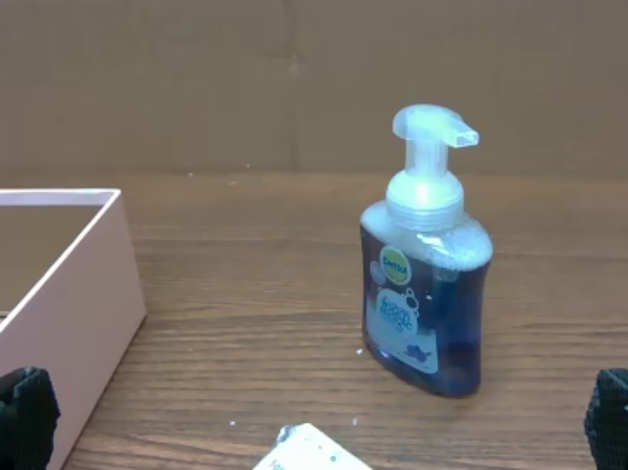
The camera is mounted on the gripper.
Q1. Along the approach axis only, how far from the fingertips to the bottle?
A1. 0.191 metres from the fingertips.

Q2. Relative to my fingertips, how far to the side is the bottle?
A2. Something like 0.061 metres to the right.

